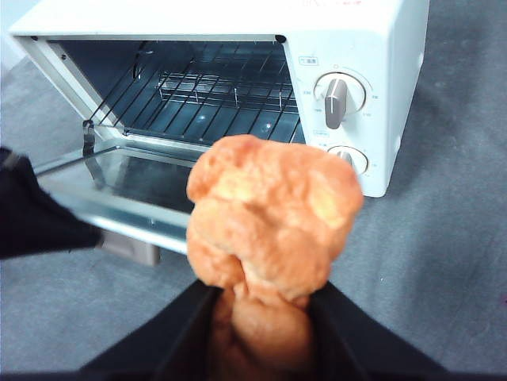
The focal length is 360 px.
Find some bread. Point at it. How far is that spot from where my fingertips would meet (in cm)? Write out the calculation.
Where the fingertips would meet: pixel (262, 275), depth ~ 12.3 cm
Bread: pixel (277, 204), depth ~ 9.9 cm
Ahead = object depth - fingertip depth = 9.9 - 12.3 = -2.4 cm
Right of the fingertips ~ 0.4 cm
Down from the fingertips ~ -2.5 cm
Distance = sqrt(ahead**2 + right**2 + down**2) = sqrt((-2.4)**2 + 0.4**2 + (-2.5)**2) = 3.5 cm
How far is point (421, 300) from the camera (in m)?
0.306
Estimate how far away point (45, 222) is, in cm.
24.2
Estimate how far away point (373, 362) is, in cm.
6.8
